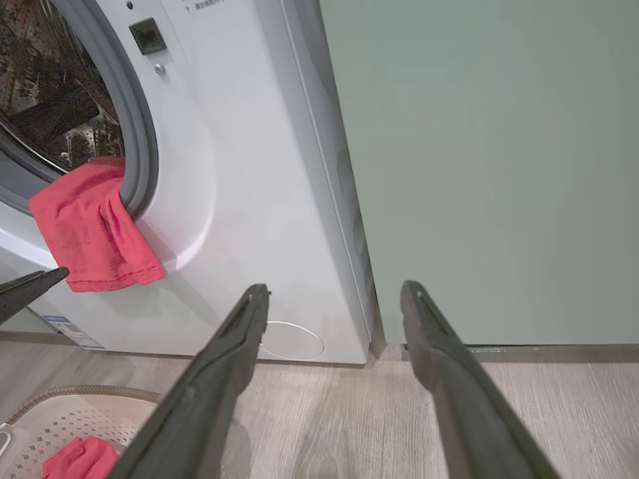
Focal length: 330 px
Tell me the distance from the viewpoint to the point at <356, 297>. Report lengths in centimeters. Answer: 40.8 centimeters.
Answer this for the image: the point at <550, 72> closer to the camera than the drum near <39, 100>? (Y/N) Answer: Y.
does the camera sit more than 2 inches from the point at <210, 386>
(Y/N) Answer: Y.
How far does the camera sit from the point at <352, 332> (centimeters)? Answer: 43.6 centimeters.
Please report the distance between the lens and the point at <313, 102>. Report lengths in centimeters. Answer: 25.0 centimeters.
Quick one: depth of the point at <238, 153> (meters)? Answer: 0.277 meters.
